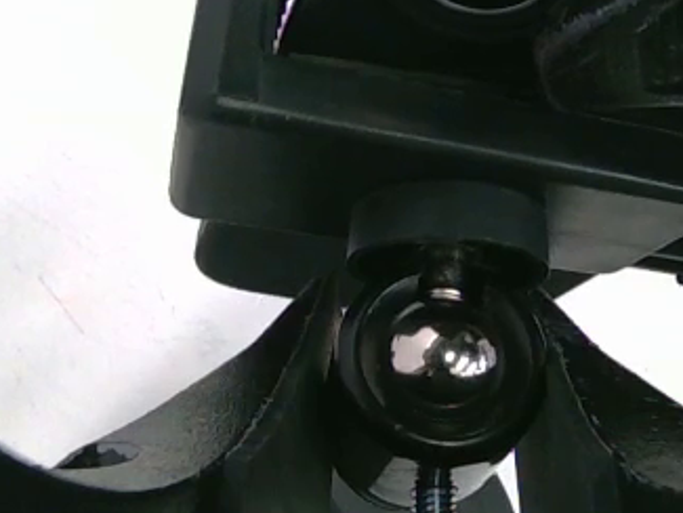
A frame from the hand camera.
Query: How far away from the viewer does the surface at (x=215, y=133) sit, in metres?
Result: ~0.084 m
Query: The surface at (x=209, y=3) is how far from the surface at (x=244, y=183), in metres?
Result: ~0.020 m
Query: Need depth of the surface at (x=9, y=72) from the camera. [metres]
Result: ~0.301 m
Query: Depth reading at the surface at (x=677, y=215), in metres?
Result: ~0.100 m
